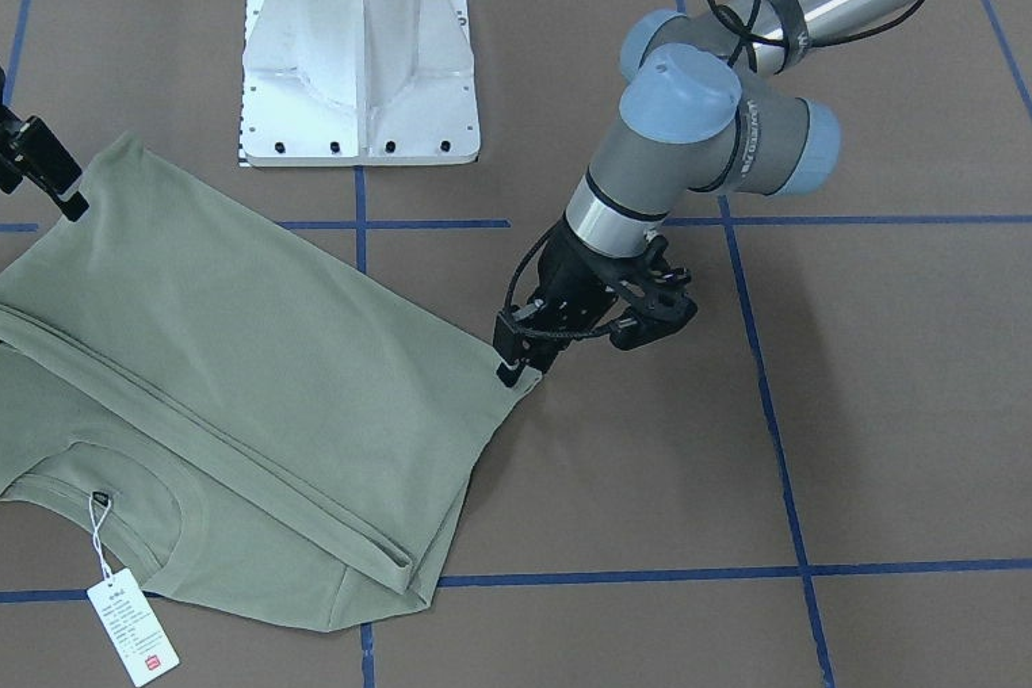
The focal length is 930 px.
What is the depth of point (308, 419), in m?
0.889
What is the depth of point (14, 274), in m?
0.932
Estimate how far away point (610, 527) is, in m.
0.871
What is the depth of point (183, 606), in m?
0.817
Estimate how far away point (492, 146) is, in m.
1.050
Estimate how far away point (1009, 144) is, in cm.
108.8
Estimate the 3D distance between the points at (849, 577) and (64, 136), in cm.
92.7
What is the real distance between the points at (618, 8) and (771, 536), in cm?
69.0
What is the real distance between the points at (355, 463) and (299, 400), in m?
0.090
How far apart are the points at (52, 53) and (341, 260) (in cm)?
44.6
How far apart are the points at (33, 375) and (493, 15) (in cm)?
69.1
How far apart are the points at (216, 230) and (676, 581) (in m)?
0.580
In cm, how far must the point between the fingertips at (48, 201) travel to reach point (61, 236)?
12.2
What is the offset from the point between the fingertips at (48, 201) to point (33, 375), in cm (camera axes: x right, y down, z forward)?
-4.0, 15.1, 6.2
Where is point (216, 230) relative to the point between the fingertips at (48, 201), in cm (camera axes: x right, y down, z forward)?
11.9, -0.7, 13.5
